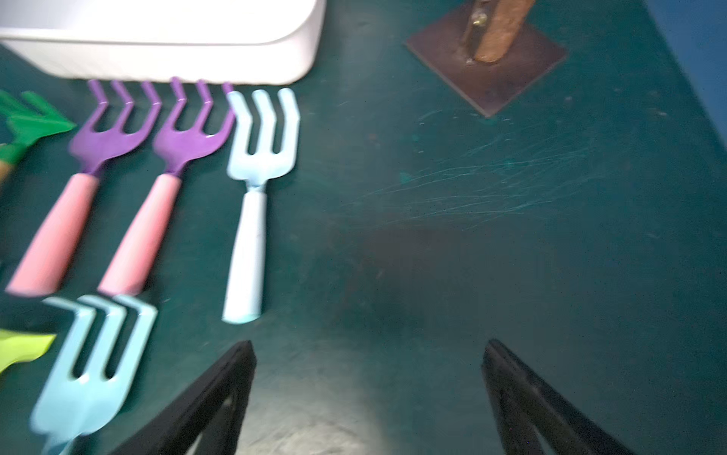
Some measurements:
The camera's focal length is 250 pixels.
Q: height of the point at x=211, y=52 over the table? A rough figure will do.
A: 6cm
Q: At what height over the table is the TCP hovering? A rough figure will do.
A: 12cm
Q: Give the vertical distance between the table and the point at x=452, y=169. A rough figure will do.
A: 0cm
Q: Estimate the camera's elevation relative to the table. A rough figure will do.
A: 23cm
